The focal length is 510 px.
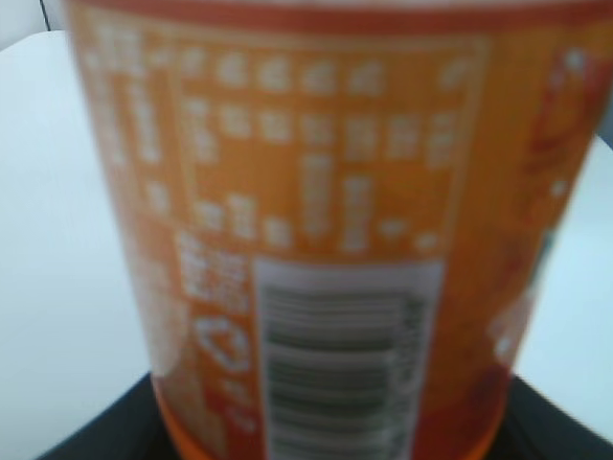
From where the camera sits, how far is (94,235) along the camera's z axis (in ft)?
0.920

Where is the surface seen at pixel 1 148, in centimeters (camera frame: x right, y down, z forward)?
(-20.6, -5.5, 35.3)

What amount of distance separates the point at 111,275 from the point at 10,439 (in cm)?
8.7

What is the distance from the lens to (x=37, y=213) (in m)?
0.296

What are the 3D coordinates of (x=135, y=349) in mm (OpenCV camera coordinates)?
(-71, 50, 218)

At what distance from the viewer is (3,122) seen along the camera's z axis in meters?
0.384

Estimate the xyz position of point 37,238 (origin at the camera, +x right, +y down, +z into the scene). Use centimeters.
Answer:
(-14.3, 0.5, 27.8)

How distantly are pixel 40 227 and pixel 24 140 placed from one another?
0.111m

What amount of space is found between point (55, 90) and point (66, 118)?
0.194 feet

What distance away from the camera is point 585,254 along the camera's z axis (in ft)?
0.858

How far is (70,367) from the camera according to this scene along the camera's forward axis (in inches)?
8.32

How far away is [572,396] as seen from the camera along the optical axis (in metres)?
0.194

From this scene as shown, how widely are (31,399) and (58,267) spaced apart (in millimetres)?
79

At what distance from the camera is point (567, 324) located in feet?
0.735

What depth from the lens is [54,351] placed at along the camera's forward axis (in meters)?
0.218

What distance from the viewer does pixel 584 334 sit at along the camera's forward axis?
0.220 meters

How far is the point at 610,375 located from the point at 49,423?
21.2cm
